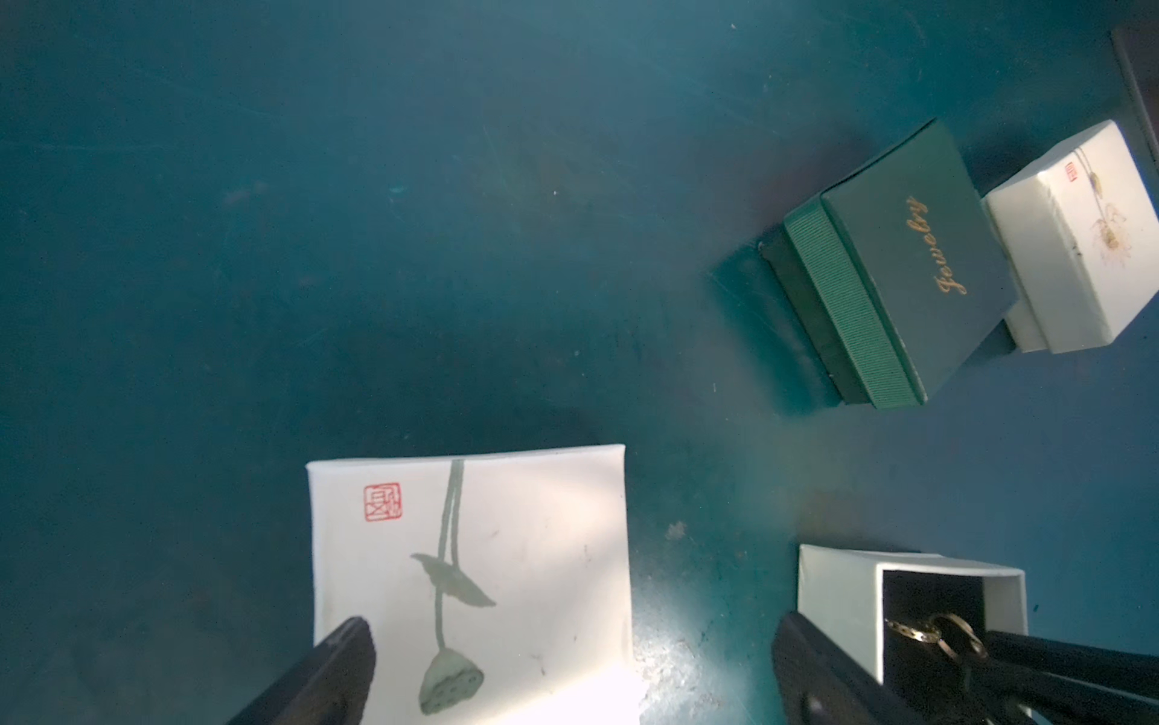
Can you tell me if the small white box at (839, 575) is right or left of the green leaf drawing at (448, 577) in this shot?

right

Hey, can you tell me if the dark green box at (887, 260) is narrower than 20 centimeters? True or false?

True.

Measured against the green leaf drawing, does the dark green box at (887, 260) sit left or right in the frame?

right

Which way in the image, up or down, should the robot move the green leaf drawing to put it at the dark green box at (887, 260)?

up

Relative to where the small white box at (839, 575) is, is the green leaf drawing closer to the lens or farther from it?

closer

